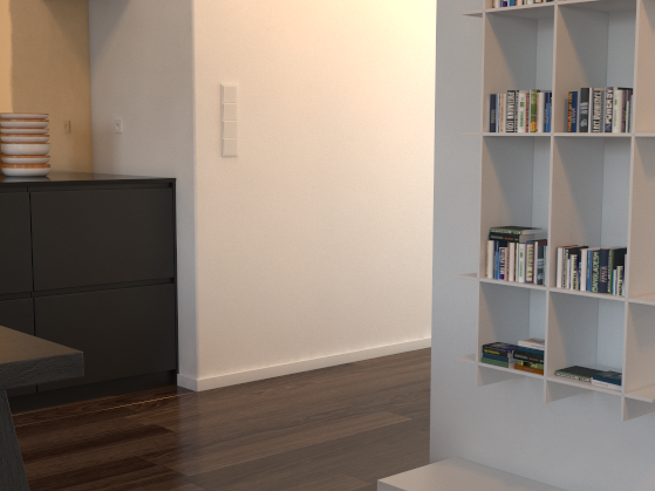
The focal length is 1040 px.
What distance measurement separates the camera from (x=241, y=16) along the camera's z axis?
4.37 meters

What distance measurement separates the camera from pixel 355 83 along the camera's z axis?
189 inches

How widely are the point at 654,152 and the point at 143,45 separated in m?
2.63

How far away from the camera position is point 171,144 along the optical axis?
439cm

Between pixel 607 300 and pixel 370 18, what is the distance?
244 centimetres

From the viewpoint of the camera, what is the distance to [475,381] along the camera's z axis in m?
2.88

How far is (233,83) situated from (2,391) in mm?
2685

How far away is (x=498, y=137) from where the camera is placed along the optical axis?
9.34 ft

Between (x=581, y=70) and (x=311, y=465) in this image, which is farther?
(x=311, y=465)

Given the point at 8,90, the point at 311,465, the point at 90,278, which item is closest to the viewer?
the point at 311,465

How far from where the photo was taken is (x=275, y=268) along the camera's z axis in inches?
181

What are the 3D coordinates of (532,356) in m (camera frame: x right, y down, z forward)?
(0.55, 0.30, 2.73)

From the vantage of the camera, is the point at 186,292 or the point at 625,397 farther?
the point at 186,292

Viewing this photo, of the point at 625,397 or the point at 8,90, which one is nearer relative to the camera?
the point at 625,397

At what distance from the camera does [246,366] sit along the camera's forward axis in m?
4.53

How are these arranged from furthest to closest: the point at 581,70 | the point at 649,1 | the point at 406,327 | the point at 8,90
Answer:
the point at 406,327 → the point at 8,90 → the point at 581,70 → the point at 649,1

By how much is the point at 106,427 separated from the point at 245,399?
24.7 inches

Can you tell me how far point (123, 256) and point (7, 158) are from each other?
0.66m

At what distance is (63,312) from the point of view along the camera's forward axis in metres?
4.10

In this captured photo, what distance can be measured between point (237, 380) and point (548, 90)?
88.4 inches

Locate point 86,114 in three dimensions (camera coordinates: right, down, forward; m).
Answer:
(-1.11, -0.61, 4.87)

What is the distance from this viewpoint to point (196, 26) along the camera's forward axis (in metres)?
4.23

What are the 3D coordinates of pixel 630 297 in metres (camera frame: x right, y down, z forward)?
(0.74, 0.13, 2.49)
